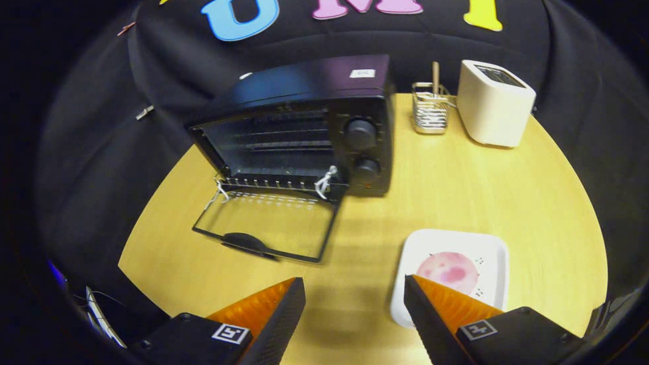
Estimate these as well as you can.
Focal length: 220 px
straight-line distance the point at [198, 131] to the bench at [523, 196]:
592 mm
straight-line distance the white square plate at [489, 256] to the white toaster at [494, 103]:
308 mm
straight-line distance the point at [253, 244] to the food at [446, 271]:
277 mm
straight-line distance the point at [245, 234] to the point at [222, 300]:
144 mm
